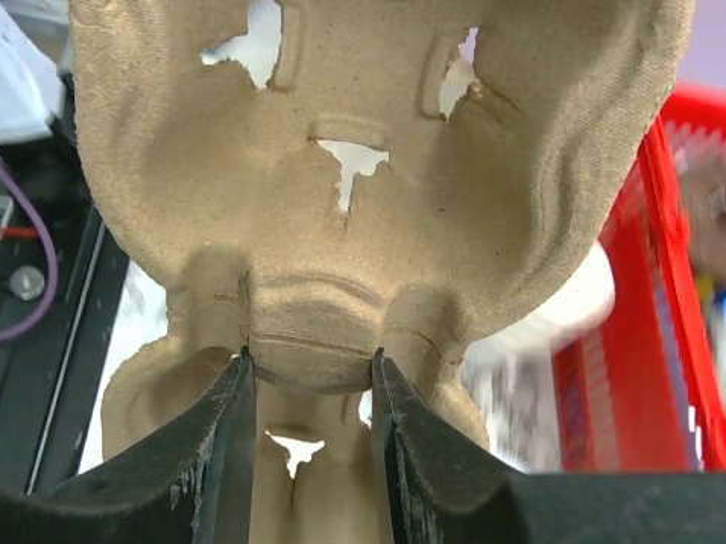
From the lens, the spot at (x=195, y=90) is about 4.8 in away.
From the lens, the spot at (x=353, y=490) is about 6.5 in away.
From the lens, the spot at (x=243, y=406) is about 4.8 in away.
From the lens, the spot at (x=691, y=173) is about 19.6 in away.
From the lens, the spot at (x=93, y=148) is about 4.5 in away.
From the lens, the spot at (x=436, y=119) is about 5.4 in away.
